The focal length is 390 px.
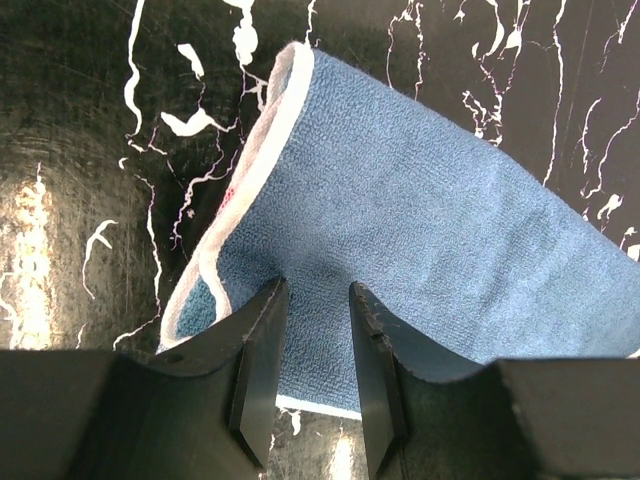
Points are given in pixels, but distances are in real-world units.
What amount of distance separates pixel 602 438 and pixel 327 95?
0.122 metres

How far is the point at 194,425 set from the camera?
0.056 m

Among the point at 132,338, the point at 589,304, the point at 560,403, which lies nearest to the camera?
the point at 560,403

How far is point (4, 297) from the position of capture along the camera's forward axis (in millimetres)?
121

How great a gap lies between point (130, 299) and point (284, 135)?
0.078 m

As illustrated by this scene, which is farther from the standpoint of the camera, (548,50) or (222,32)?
(548,50)

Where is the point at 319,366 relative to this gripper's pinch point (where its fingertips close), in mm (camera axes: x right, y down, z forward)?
(1, 29, 5)

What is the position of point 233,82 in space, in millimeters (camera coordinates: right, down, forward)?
(-31, -56, 135)

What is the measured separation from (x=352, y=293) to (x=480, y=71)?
12.0 cm

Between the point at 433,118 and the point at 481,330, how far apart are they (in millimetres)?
104

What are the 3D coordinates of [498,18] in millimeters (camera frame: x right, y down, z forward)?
(80, -102, 174)

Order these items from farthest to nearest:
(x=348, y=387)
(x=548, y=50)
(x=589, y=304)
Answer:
1. (x=589, y=304)
2. (x=548, y=50)
3. (x=348, y=387)

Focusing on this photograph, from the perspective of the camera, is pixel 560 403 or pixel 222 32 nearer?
pixel 560 403

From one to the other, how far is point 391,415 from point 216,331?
0.045m

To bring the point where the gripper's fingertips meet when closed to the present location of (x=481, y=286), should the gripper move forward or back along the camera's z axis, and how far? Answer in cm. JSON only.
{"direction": "forward", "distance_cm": 3.2}

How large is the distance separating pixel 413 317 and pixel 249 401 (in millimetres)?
97

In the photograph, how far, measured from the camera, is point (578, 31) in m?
0.195

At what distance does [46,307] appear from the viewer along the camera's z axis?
0.413 feet

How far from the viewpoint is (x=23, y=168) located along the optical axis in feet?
0.381

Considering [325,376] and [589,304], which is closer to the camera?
[325,376]

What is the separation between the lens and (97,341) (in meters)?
0.134

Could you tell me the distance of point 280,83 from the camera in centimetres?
12.7

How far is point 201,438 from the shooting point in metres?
0.061

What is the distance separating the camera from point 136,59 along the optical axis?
0.122m

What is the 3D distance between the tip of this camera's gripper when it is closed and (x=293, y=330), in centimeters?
1.6

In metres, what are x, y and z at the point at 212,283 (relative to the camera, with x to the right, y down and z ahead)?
(-0.036, 0.013, 0.128)

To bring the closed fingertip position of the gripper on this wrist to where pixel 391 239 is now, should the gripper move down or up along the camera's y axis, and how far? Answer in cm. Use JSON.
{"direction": "up", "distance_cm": 2.1}
